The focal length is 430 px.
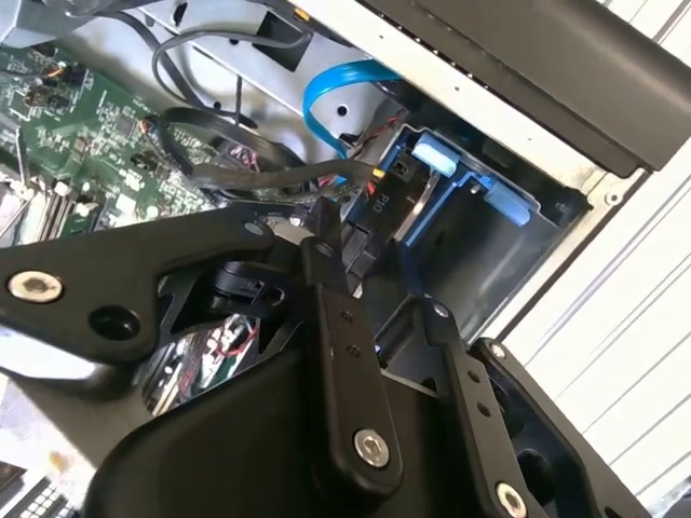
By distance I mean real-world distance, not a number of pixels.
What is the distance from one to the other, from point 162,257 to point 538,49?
0.12 m

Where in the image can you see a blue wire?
(334, 86)

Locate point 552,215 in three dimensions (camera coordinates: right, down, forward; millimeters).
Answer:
(76, -15, 154)

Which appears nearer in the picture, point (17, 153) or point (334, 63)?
point (334, 63)

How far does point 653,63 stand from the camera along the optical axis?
0.13 metres

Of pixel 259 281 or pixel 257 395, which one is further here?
pixel 259 281

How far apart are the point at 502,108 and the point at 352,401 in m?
0.10

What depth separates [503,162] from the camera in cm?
14.9

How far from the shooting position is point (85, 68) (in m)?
0.29

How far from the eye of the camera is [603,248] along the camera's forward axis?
306mm

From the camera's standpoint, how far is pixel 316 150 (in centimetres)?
29.7

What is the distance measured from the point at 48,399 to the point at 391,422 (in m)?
0.05

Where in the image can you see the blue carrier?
(458,173)

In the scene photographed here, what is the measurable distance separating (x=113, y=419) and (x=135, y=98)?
291mm

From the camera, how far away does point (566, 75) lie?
0.415 feet

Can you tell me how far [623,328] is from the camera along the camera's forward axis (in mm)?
321

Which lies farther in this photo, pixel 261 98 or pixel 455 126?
pixel 261 98

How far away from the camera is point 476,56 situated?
0.420 feet

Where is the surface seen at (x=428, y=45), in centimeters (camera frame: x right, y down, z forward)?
(2.6, -6.5, 13.0)
